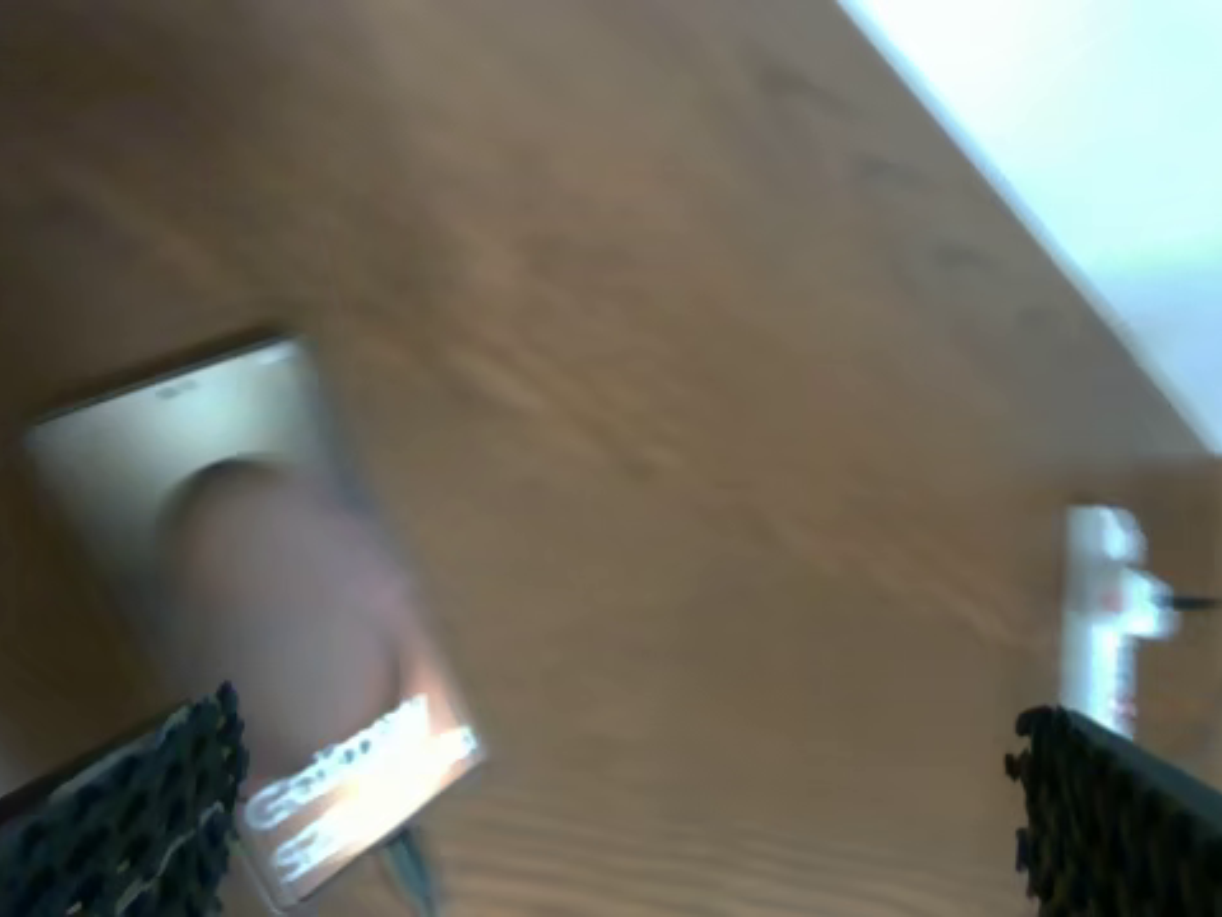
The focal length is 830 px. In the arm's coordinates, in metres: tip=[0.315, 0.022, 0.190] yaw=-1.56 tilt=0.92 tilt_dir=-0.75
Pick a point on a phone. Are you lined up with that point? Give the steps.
Phone: pixel (194, 467)
Going straight down, the gripper lands at: (192, 650)
Error right in the picture ≈ -0.005 m
Error up in the picture ≈ 0.052 m
Picture right, in the arm's axes = (cos(yaw), sin(yaw)) = (cos(-1.56), sin(-1.56)) = (0.011, -1.000)
Picture up, in the arm's axes = (-sin(yaw), cos(yaw)) = (1.000, 0.011)
Move = error right · picture right + error up · picture up = -0.005 · (0.011, -1.000) + 0.052 · (1.000, 0.011) = (0.052, 0.006) m
Target = tip + move = (0.315, 0.022) + (0.052, 0.006) = (0.367, 0.028) m
Distance to move = √(0.052² + 0.006²) = 0.052 m
Lined up (within 0.02 m)? 0.052 ≥ 0.02, so no
